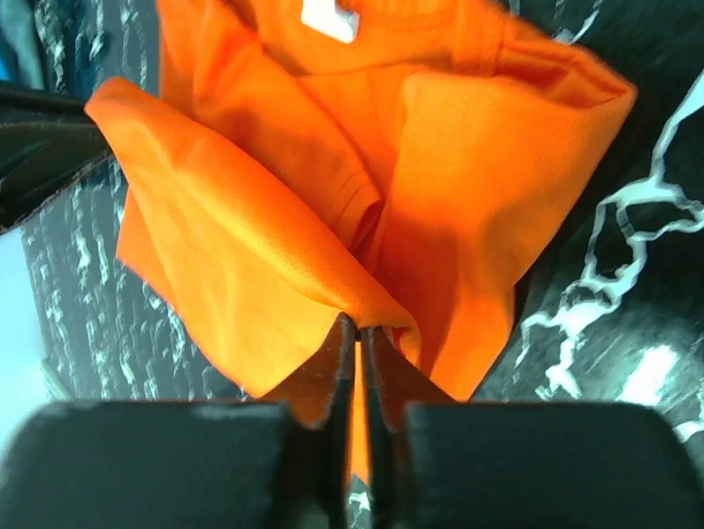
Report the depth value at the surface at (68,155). 240 millimeters.
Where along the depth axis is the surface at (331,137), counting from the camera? 191 millimeters.
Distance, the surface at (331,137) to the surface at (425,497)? 176 millimeters.
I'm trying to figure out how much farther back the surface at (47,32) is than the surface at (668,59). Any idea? 285 millimeters.
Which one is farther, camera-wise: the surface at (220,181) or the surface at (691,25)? The surface at (220,181).
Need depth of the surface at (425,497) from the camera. 30 millimeters.
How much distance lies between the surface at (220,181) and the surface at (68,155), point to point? 120 millimeters.
